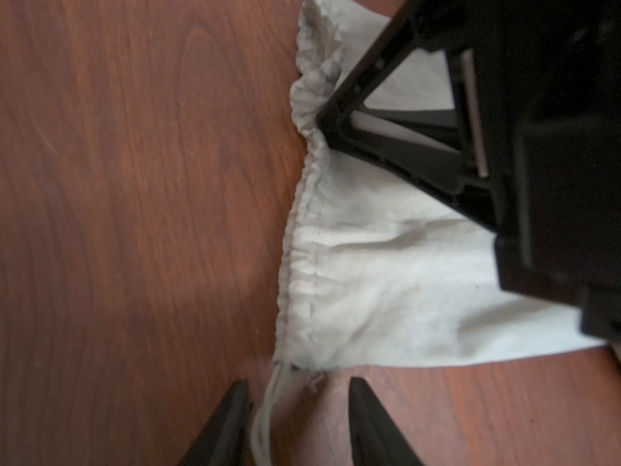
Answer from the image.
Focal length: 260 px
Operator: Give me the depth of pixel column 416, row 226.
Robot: 0.124 m
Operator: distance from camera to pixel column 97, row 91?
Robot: 0.099 m
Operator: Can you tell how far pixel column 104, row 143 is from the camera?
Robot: 0.097 m
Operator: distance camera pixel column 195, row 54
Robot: 0.113 m
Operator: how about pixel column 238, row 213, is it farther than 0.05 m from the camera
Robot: Yes
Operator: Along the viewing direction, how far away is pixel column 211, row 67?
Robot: 0.114 m
